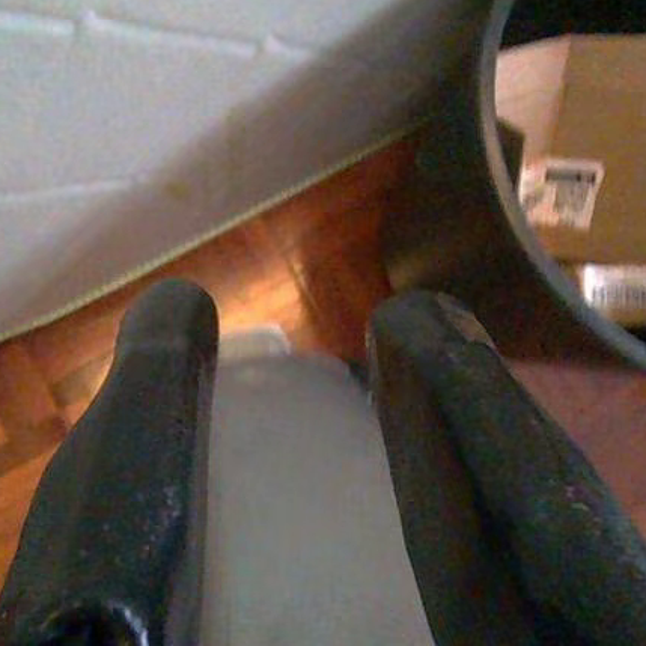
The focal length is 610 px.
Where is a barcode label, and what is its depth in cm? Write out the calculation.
Pixel: (557, 190)
Edges: (555, 225), (563, 159)
Span in pixels = sqrt((563 - 555)^2 + (225 - 159)^2) = 66 px
Actual span ≈ 4.9 cm
Distance = focal length * actual span / span in pixels = 610 * 4.9 / 66 = 45.3 cm
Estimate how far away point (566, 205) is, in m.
0.443
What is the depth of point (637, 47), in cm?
38.7
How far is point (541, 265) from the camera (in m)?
0.272
